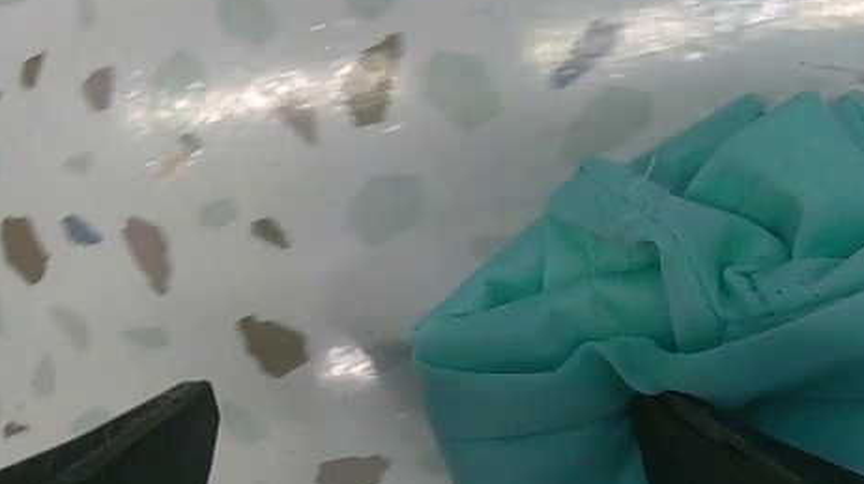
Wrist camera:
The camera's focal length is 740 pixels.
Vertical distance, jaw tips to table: 2.4 cm
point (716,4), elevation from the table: 0.0 cm
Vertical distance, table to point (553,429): 1.8 cm
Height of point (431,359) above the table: 1.6 cm
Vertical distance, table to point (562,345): 1.8 cm
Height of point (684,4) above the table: 0.0 cm
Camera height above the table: 15.8 cm
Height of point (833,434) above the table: 2.4 cm
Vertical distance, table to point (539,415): 2.0 cm
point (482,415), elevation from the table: 2.0 cm
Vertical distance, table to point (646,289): 1.6 cm
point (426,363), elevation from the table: 1.8 cm
